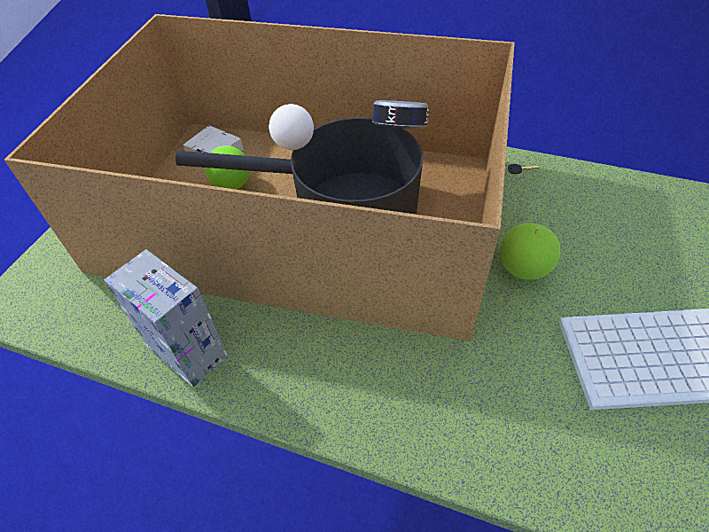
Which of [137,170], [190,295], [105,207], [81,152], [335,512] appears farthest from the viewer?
[335,512]

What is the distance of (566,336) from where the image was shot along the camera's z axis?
0.691 metres

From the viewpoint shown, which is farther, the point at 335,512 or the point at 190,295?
the point at 335,512

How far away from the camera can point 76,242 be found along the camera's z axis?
0.743m

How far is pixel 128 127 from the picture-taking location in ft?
2.807

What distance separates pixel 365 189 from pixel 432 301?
31.1cm

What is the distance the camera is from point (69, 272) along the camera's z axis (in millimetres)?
806

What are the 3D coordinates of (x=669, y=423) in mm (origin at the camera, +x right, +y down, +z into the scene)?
(379, 189, 621)

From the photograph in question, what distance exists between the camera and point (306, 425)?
2.082 feet

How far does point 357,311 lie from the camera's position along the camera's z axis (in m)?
0.711

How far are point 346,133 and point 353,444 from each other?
0.499m

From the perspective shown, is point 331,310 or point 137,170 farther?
point 137,170

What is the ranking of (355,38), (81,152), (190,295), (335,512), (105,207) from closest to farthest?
(190,295), (105,207), (81,152), (355,38), (335,512)

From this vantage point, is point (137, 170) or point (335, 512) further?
point (335, 512)

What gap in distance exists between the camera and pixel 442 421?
0.632 metres

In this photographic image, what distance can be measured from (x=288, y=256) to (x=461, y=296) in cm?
22.1

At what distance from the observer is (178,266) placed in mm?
729

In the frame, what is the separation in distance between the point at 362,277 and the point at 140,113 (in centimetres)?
51.8

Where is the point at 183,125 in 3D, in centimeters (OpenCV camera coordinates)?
(-33.7, -27.8, 102.0)

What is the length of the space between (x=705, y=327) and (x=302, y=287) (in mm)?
539

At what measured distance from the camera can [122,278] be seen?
0.595 meters

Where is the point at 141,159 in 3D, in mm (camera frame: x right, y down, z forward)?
(-373, -187, 902)

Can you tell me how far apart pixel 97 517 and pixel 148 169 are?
3.558 ft
